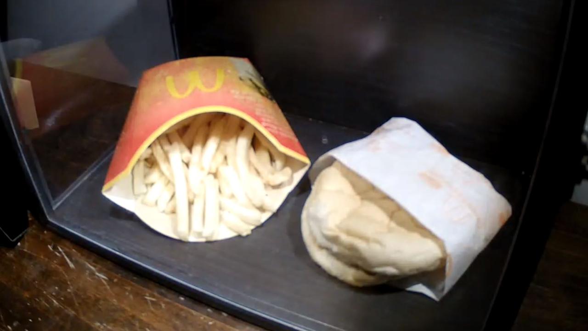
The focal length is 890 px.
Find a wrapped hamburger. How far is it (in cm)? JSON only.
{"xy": [398, 212], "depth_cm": 48.1}
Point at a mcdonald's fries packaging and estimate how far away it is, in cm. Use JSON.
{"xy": [205, 150], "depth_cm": 52.9}
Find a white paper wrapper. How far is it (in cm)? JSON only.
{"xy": [427, 194], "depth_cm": 47.3}
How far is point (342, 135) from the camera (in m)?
0.597
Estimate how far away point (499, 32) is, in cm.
51.4
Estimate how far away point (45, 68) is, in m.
0.526
